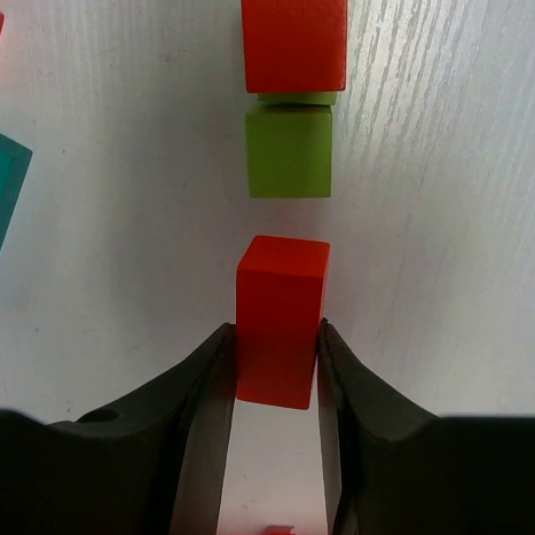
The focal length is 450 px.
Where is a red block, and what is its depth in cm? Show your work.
Position in the image: (294, 39)
Opposite edges: (244, 46), (346, 46)
Apparent size = 346 - 244 = 102 px
Real size ≈ 2.4 cm
Distance from the camera = focal length × real size / apparent size = 450 × 2.4 / 102 = 10.6 cm
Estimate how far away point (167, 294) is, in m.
0.181
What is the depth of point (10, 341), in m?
0.193
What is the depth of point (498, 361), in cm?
19.0
